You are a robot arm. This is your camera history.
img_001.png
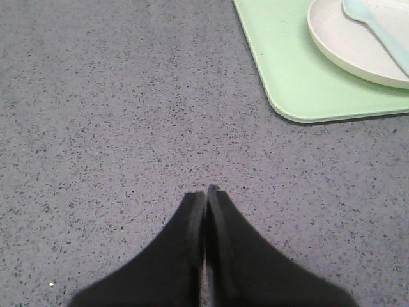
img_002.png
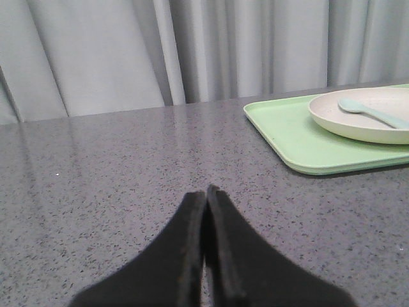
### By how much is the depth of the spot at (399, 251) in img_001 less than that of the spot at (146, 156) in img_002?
0.173 m

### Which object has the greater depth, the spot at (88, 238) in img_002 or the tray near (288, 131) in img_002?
the tray near (288, 131) in img_002

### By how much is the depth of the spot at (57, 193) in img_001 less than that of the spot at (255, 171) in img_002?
0.082 m

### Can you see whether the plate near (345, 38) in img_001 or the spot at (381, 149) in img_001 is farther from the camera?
the plate near (345, 38) in img_001

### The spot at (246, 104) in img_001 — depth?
0.333 m

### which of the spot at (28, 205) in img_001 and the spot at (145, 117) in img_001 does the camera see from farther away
the spot at (145, 117) in img_001

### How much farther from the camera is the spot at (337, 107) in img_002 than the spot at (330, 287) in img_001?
0.436 m

